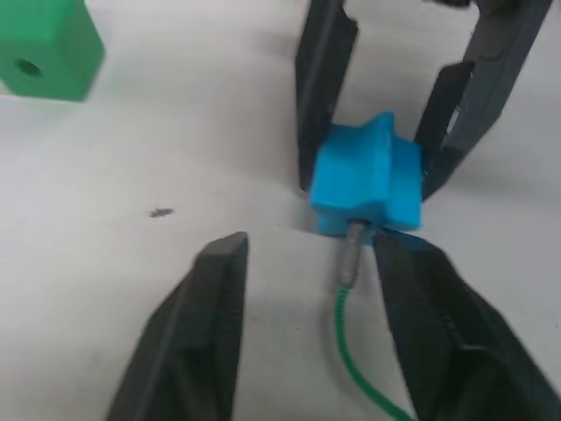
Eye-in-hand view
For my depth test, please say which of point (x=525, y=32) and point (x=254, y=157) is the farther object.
point (x=254, y=157)
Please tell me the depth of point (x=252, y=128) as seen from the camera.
about 13.1 cm
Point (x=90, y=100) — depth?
about 13.2 cm
